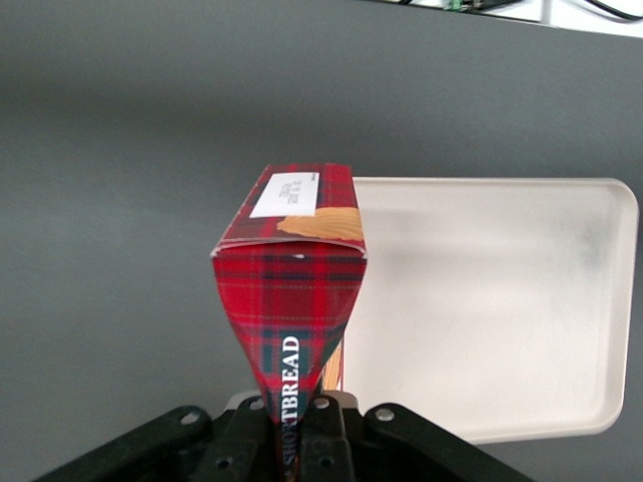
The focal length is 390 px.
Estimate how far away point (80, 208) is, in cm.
32.8
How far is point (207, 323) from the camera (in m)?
0.351
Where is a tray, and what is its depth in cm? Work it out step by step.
Pixel: (489, 323)
Opposite edges: (481, 442), (497, 180)
Span in pixels = √((497 - 481)² + (442 - 180)²) = 262 px
True span ≈ 26.6 cm
Distance from the camera = focal length · true span / span in pixels = 390 · 26.6 / 262 = 39.6 cm
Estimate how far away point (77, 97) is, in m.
0.320
